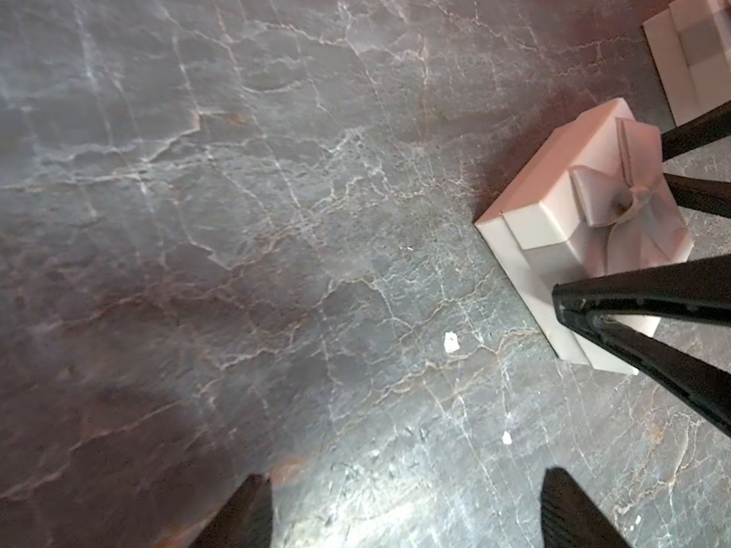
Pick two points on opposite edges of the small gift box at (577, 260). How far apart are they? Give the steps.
Actual size ≈ 7.3 cm
Endpoints: (521, 296), (674, 201)
Size in pixels = √((674 - 521)² + (296 - 201)²) = 180 px
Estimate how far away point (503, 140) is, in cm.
18.8
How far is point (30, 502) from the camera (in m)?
0.093
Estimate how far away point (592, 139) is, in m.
0.161
